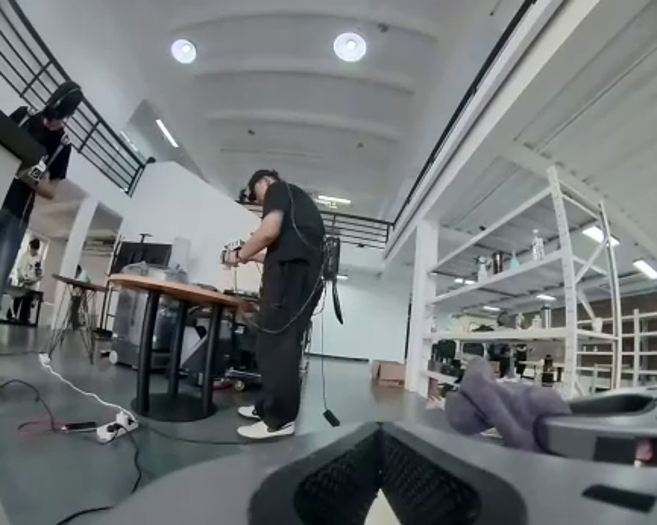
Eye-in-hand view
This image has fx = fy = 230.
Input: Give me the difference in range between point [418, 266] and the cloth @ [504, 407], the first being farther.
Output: Something like 2718 mm.
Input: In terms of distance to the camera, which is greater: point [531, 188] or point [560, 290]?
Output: Point [531, 188] sits farther back.
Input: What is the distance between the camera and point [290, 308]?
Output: 1150 mm, roughly.
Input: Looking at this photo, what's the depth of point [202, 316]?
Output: Close to 1954 mm.
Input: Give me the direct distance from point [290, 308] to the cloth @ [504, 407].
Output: 1088 mm
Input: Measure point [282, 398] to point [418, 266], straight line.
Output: My estimate is 2364 mm.
